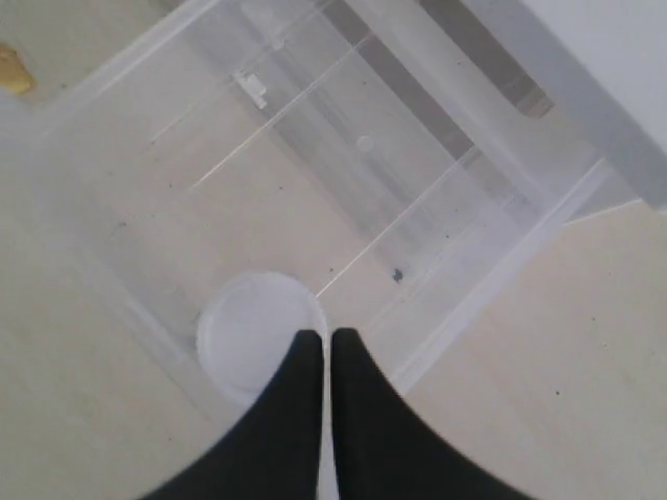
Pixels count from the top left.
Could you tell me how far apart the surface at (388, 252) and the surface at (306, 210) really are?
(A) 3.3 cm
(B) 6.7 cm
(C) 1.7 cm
B
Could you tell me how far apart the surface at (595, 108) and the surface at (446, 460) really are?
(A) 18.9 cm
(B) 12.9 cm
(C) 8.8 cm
B
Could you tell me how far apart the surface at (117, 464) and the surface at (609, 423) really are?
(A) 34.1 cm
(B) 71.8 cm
A
